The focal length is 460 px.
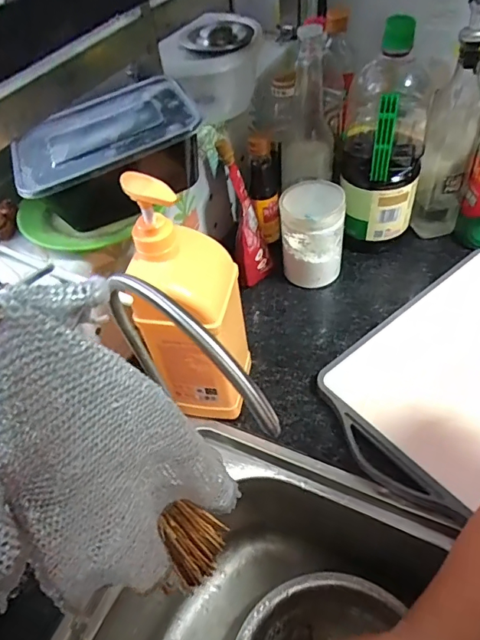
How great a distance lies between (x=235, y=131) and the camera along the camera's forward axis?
0.661 metres

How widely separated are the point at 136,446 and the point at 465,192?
24.92 inches

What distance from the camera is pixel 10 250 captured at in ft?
1.397

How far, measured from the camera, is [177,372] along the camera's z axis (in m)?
0.475

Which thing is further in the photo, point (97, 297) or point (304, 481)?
point (304, 481)

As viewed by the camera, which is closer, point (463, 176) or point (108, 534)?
point (108, 534)

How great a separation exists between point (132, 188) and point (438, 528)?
41.4 centimetres

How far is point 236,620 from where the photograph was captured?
570 mm

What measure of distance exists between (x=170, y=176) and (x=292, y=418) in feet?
0.959

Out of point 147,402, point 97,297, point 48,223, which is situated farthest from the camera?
point 48,223

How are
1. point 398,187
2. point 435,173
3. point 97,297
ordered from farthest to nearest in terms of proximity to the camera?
1. point 435,173
2. point 398,187
3. point 97,297

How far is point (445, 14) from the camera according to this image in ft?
2.199

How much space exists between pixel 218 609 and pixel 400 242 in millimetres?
559

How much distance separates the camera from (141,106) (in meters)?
0.435

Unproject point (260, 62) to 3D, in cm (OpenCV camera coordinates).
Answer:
(3.2, -39.4, 71.2)

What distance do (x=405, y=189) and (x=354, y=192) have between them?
0.066 m

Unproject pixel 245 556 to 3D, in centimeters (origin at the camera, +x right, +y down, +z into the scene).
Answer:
(0.7, 31.1, 60.8)

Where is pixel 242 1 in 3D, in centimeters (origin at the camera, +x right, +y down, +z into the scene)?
(0.4, -50.2, 73.5)

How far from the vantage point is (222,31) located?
0.530 meters

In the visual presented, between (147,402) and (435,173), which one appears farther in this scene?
(435,173)

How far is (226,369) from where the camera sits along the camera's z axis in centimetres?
22.9

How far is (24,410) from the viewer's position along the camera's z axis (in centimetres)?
13.9

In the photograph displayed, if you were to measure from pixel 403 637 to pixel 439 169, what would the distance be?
600 millimetres
